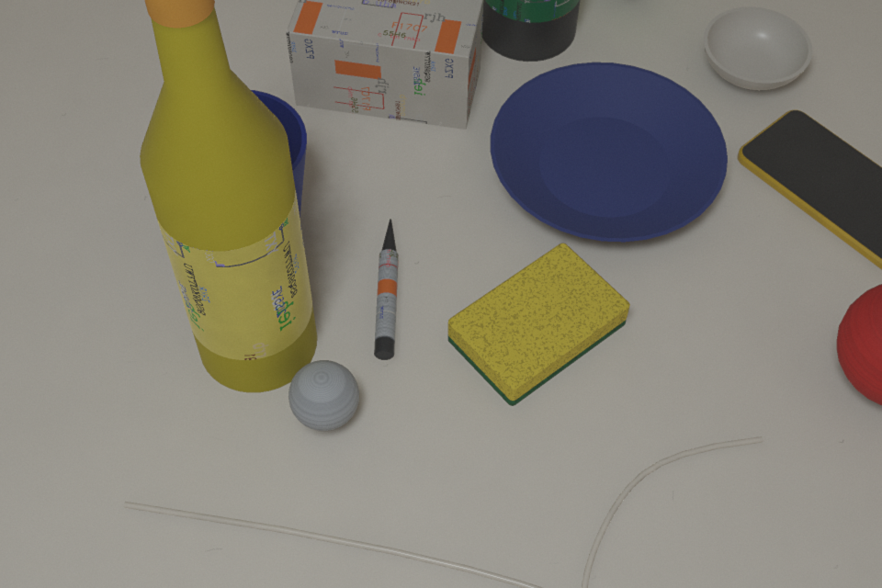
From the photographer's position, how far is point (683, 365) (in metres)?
0.75

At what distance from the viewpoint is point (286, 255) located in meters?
0.65

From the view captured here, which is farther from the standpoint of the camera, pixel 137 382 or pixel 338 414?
pixel 137 382

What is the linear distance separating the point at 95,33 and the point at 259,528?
0.44m

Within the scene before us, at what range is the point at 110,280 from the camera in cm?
78.5

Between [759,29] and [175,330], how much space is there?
49.7 centimetres

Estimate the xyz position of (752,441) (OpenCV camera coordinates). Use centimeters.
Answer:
(19.0, 9.0, 71.7)

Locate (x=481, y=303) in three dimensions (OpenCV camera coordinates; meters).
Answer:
(0.026, 0.006, 0.748)

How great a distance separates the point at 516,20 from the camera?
871 mm

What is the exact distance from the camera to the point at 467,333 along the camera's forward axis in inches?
28.93

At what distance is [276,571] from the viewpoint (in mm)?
672

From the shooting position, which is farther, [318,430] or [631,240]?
[631,240]

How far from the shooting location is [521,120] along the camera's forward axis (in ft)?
2.78

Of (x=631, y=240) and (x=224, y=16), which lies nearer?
(x=631, y=240)

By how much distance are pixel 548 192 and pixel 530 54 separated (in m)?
0.13

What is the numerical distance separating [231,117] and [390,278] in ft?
0.76

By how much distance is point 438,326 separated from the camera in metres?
0.77
